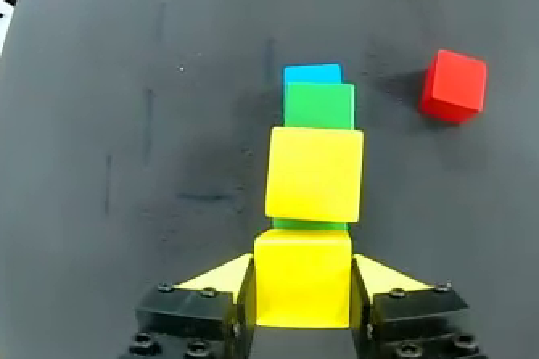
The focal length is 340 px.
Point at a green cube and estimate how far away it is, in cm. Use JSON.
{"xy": [316, 107], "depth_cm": 14.5}
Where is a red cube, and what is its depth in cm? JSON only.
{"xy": [456, 79], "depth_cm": 17.2}
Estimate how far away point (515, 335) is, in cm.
16.3
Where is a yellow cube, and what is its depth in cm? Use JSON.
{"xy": [312, 163], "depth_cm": 11.4}
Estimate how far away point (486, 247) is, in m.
0.18
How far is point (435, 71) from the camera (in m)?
0.17
